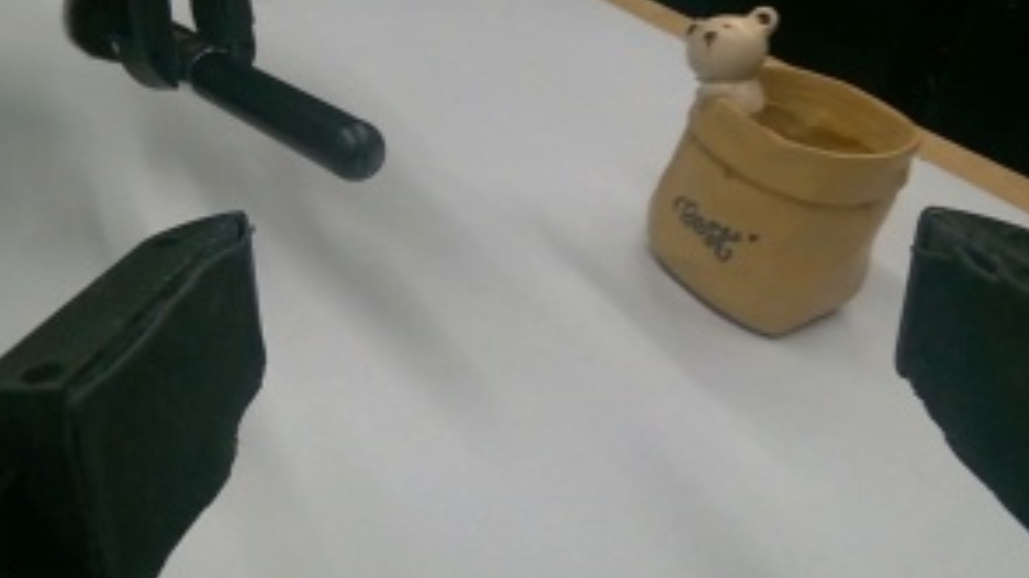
Test: the pot width greater than 100 millimetres?
Options: No | Yes

No

Say how far the pot at (782, 211) is from the brush at (288, 120).
Options: 324 millimetres | 161 millimetres

161 millimetres

I need to know which of the brush and the pot is farther from the camera.
Options: the brush | the pot

the pot

